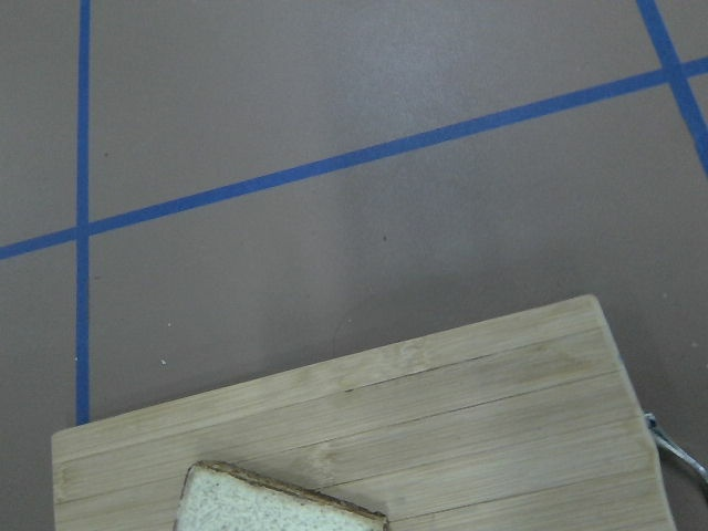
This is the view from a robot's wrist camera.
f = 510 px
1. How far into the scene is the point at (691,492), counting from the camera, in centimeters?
24.8 centimeters
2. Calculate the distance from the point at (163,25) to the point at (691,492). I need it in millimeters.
465 millimeters
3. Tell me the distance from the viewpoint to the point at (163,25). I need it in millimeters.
405 millimeters
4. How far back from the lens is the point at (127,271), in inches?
14.0 inches
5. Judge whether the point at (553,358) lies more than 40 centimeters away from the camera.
No
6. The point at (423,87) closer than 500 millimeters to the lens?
Yes
